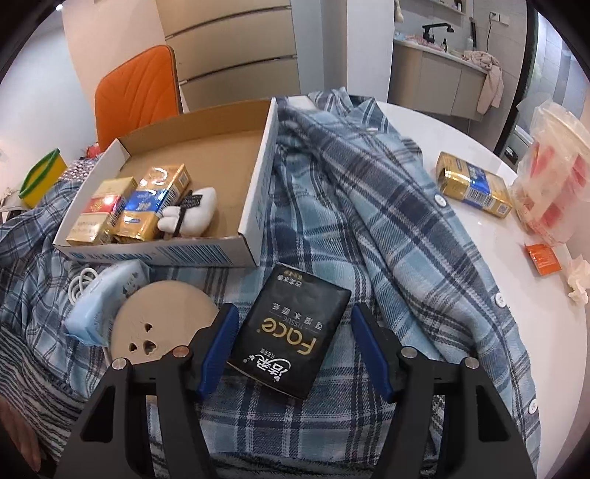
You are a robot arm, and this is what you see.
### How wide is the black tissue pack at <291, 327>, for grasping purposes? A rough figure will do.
0.04 metres.

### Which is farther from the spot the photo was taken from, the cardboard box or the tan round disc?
The cardboard box.

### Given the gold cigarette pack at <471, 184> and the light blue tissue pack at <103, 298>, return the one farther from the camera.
The gold cigarette pack.

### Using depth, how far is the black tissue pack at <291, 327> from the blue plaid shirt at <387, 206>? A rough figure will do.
0.10 metres.

